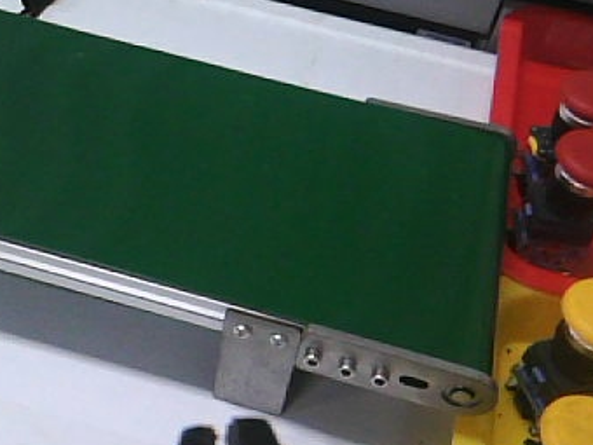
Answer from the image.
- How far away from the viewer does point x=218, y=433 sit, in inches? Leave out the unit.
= 15.0
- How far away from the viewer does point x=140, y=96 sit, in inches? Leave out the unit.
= 16.9
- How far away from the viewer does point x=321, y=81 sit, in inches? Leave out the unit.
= 22.4
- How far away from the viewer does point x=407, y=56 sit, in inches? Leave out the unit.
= 23.6
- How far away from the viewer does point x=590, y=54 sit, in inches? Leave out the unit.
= 23.6
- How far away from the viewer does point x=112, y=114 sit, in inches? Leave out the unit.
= 16.4
